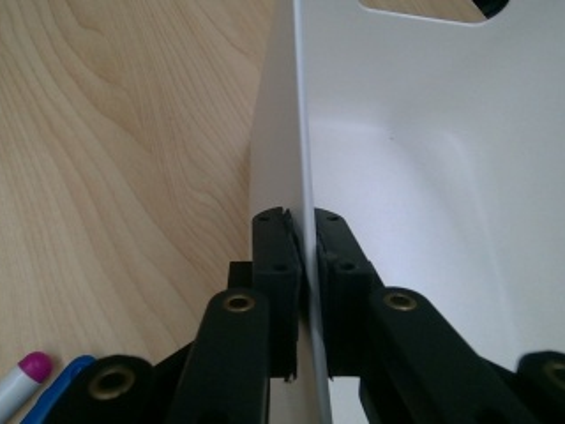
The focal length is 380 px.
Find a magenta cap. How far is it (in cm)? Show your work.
Position in the image: (36, 364)
Opposite edges: (26, 355), (46, 375)
Apparent size = √((46 − 26)² + (375 − 355)²) = 28 px
Physical size ≈ 1.4 cm
Distance = focal length × physical size / apparent size = 380 × 1.4 / 28 = 19.0 cm
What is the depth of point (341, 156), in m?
0.267
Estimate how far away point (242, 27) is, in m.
0.307
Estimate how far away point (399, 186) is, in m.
0.266
